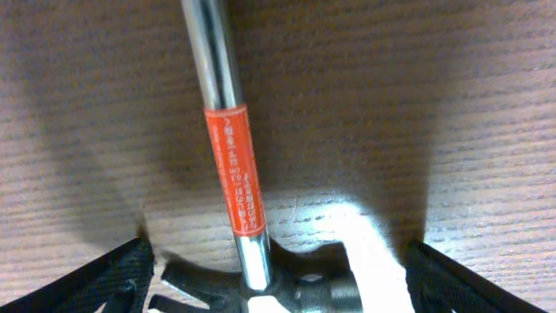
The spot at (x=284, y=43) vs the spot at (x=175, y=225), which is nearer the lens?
spot at (x=284, y=43)
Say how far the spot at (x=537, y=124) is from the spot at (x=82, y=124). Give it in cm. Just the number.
12.3
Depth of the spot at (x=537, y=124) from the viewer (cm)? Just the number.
7.5
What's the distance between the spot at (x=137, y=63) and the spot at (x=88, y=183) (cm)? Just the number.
4.1
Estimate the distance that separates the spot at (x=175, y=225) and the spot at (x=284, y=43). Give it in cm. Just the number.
6.5
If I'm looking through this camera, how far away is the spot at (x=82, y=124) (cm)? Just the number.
7.7
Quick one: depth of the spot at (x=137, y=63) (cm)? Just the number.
7.0
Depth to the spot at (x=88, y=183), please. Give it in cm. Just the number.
8.5
